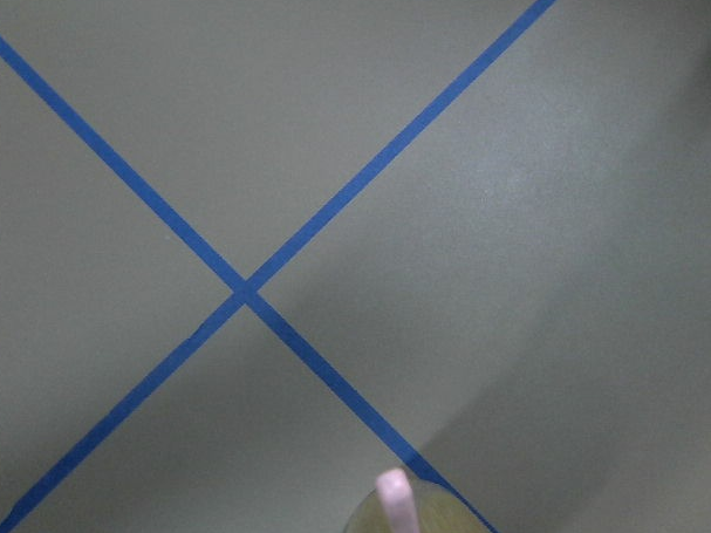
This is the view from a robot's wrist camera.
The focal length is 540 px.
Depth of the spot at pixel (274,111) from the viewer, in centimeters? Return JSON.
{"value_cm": 37.2}
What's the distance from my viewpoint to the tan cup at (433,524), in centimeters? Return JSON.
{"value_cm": 21.9}
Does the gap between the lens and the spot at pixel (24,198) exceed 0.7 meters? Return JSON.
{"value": false}
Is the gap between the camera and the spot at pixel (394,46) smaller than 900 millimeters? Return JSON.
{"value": true}
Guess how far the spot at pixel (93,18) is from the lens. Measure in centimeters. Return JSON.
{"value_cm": 38.8}
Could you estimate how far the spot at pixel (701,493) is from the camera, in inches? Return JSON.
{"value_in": 12.6}
